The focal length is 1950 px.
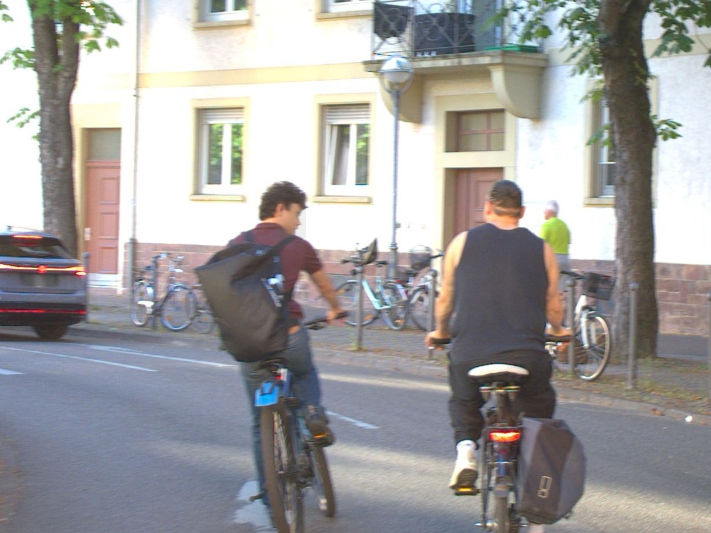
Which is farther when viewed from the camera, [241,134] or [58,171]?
[241,134]

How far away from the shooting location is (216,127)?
34.8 meters

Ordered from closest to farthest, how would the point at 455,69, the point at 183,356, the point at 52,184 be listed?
the point at 183,356 → the point at 455,69 → the point at 52,184

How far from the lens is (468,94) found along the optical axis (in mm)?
30377

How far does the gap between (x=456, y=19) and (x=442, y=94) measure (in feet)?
5.73

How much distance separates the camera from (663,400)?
17.9 metres

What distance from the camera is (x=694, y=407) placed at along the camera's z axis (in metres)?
17.3

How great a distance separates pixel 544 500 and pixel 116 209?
30287 mm

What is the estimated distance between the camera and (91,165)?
3718 cm

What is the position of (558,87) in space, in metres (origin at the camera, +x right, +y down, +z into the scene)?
(2.99, -2.62, 28.74)

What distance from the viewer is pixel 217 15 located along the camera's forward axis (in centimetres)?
3465

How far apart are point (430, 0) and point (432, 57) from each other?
184 centimetres

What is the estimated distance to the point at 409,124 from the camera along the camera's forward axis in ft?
103

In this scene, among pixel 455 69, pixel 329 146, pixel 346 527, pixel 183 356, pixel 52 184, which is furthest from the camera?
pixel 52 184

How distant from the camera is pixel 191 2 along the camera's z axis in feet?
115

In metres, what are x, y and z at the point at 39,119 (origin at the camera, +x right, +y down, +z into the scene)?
(-5.22, -2.41, 32.16)

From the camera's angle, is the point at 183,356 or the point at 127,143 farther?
the point at 127,143

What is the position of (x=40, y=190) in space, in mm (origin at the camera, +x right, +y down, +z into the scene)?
(-6021, -1438, 37252)

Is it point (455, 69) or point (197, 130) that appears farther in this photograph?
point (197, 130)

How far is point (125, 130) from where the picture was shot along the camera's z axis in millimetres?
37856

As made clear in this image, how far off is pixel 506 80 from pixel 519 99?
4.11 feet

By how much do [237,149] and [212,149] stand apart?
444 millimetres

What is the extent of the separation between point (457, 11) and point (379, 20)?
6.48 feet
